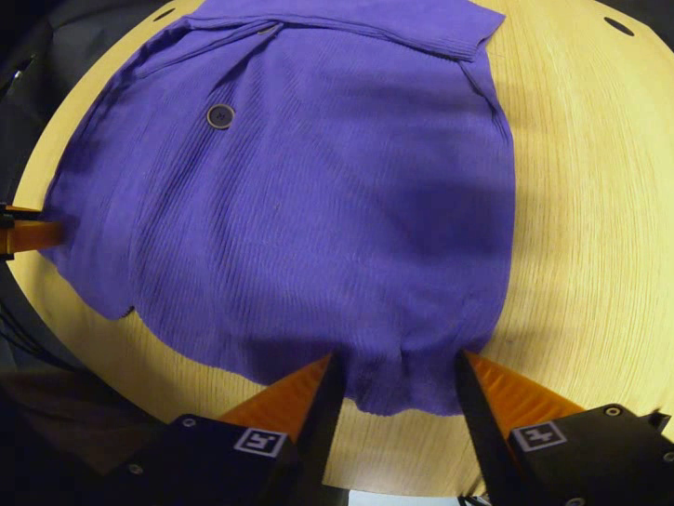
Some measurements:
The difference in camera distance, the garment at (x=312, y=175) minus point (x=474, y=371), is 1.7 inches.
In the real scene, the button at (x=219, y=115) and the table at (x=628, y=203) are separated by 11.2 inches, point to point.
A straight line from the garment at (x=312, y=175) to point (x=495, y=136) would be 4.3 inches long.
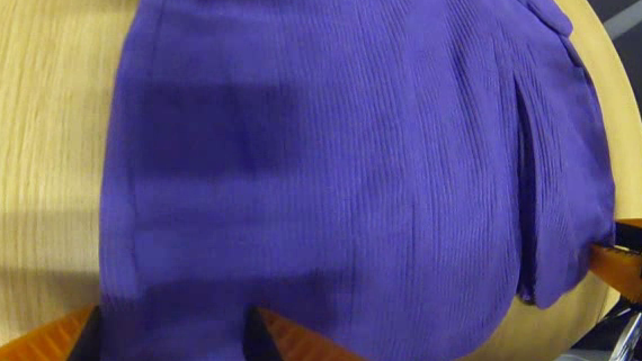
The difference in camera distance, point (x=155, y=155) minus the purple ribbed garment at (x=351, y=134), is -1.5 inches.
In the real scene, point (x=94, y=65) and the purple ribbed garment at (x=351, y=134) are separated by 5.1 inches, point to point.
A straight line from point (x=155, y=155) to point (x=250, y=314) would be 3.4 inches long.
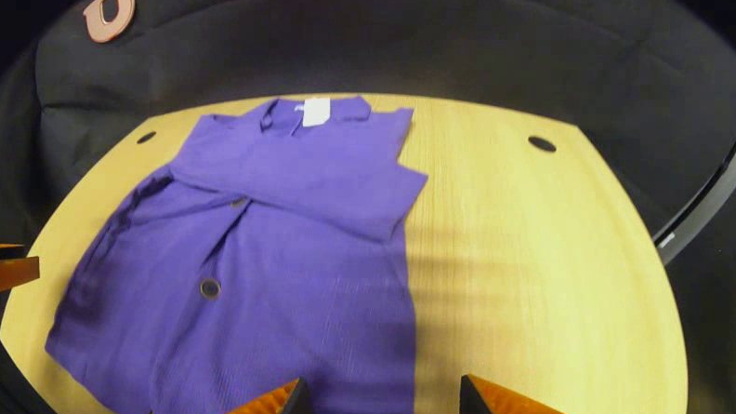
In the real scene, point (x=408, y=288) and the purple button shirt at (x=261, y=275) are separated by 5.1 inches, point to point.
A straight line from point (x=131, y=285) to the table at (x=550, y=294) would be 16.9 inches long.
